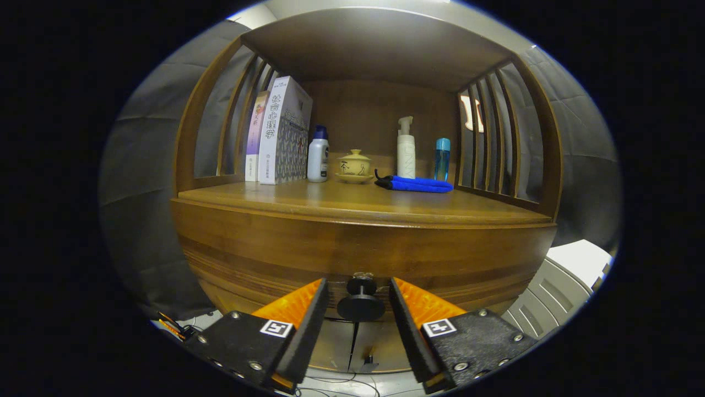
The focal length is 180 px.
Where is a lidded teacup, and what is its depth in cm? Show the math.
Pixel: (354, 165)
Edges: (339, 165), (371, 167)
Size in the image = √((371 - 339)² + (167 - 165)²) = 32 px
Physical size ≈ 6.7 cm
Depth = focal length · physical size / size in the image = 180 · 6.7 / 32 = 37.7 cm
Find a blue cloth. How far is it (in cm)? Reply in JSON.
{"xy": [416, 183], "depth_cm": 32.2}
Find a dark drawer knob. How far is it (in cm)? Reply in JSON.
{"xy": [361, 303], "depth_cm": 11.6}
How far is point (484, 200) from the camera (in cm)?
26.3
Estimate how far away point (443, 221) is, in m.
0.150
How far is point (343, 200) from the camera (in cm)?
19.1
